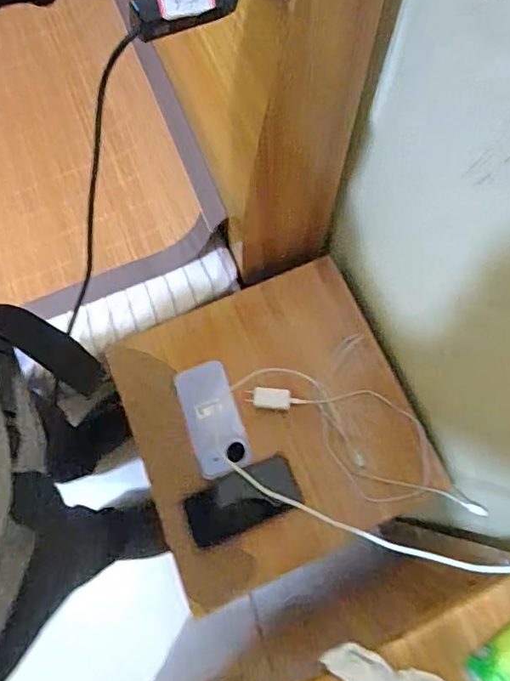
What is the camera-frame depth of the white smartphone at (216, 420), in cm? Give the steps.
Edges: (195, 366), (230, 472)
Real size parallel to the image plane ≈ 16.7 cm
Size in pixels = √((230 − 195)² + (472 − 366)²) = 112 px
Focal length ≈ 510 px
Distance from the camera = focal length × real size ÷ size in pixels = 510 × 16.7 ÷ 112 = 76.0 cm
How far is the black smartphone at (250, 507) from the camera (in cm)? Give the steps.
Edges: (188, 526), (294, 476)
Real size parallel to the image plane ≈ 16.5 cm
Size in pixels = √((294 − 188)² + (526 − 476)²) = 117 px
Distance from the camera = focal length × real size ÷ size in pixels = 510 × 16.5 ÷ 117 = 71.9 cm
